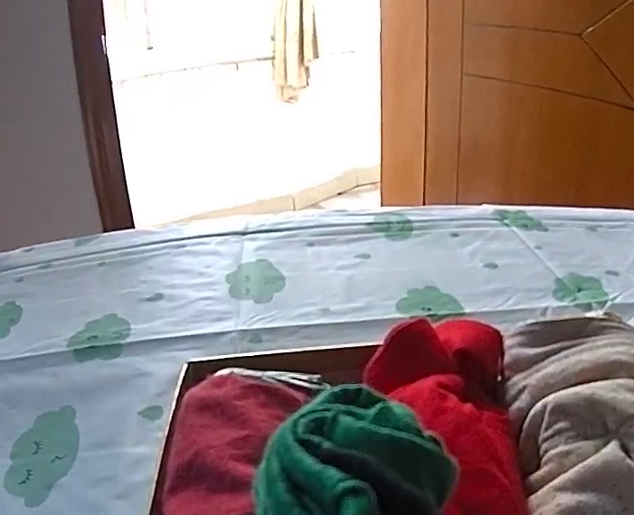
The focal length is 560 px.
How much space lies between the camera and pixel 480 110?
123.3 cm

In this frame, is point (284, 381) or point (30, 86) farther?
point (30, 86)

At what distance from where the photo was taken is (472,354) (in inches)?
7.91

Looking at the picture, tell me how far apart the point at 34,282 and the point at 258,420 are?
0.339 meters

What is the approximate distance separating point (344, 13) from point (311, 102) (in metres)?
0.580

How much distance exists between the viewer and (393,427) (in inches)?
3.52

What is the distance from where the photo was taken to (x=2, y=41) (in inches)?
35.71

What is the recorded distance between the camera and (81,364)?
319 millimetres

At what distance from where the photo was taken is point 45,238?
3.512 feet

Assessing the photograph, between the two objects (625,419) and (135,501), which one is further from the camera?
(135,501)

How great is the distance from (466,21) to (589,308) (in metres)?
1.046

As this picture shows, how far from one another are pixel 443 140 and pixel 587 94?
45.2cm

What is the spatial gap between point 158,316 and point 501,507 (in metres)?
0.278

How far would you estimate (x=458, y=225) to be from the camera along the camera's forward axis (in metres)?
0.501

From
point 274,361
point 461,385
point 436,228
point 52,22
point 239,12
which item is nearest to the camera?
point 461,385

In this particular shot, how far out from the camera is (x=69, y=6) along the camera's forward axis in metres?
0.957

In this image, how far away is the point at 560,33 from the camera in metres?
0.979

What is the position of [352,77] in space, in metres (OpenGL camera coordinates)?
(0.193, 1.076, -3.175)

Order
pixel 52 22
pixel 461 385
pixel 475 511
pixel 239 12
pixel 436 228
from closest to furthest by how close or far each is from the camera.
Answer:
pixel 475 511, pixel 461 385, pixel 436 228, pixel 52 22, pixel 239 12

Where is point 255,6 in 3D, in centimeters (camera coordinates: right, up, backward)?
(-33.4, 139.9, -284.0)

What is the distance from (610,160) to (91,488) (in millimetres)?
1024

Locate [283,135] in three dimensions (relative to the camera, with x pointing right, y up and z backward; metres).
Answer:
(-0.188, 0.694, -3.108)

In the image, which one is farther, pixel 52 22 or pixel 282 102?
pixel 282 102
